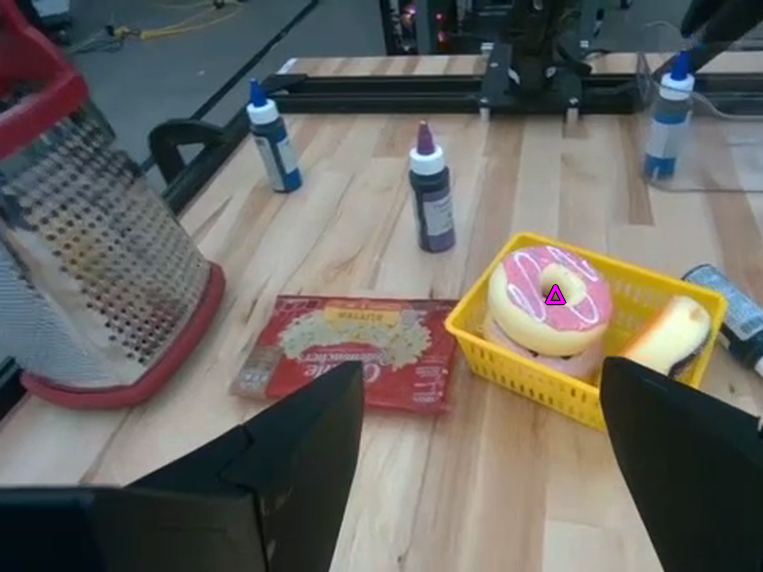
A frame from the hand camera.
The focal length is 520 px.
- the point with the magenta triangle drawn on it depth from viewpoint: 35.2 cm
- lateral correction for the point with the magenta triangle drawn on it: right
